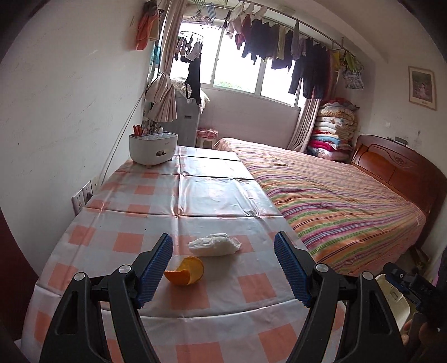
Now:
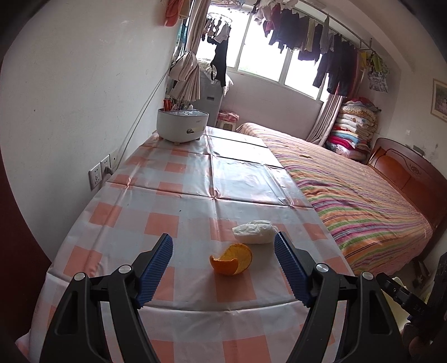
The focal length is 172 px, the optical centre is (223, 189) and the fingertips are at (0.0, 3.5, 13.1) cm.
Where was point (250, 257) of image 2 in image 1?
[202, 268]
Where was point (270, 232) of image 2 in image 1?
[225, 244]
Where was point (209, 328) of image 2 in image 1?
[163, 332]
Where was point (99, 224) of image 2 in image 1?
[76, 244]
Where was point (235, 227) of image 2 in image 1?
[192, 241]
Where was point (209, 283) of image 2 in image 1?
[165, 292]
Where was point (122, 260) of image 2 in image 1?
[94, 272]
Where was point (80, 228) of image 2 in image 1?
[61, 248]
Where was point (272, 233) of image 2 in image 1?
[228, 244]
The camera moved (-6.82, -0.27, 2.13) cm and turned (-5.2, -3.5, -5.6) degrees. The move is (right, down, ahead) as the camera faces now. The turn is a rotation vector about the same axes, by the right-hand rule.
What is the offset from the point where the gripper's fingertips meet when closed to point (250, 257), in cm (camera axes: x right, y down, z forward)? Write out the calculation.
Same point in image 1: (202, 268)
Lens distortion: too large to triangulate
Depth ≈ 23.7 cm
Right of the camera ≈ 4.0 cm
Down from the camera ≈ 10.0 cm
Offset = (right, down, depth) - fingertips = (4.0, 10.0, 23.7) - (0.0, 3.5, 13.1) = (4.0, 6.5, 10.6) cm
Would the fingertips close on that exact spot? no
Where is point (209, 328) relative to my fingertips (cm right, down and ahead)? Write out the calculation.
Same point in image 1: (163, 332)
Lens distortion: too large to triangulate
Depth ≈ 15.6 cm
Right of the camera ≈ -1.6 cm
Down from the camera ≈ 16.6 cm
Offset = (right, down, depth) - fingertips = (-1.6, 16.6, 15.6) - (0.0, 3.5, 13.1) = (-1.6, 13.1, 2.5) cm
Would the fingertips close on that exact spot? no
